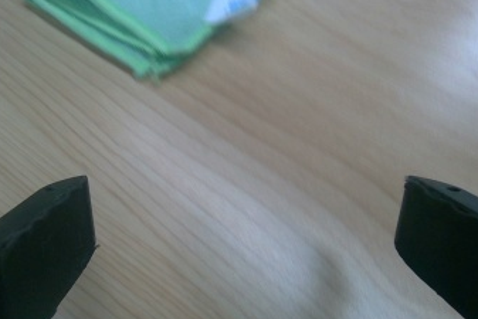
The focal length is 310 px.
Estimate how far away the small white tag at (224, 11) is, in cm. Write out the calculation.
Physical size ≈ 2.7 cm
Opposite edges: (207, 11), (253, 11)
Apparent size = 253 - 207 = 46 px
Distance from the camera = focal length * physical size / apparent size = 310 * 2.7 / 46 = 18.2 cm
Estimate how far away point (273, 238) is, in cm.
13.0
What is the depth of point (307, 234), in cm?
13.0
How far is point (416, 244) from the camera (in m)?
0.083
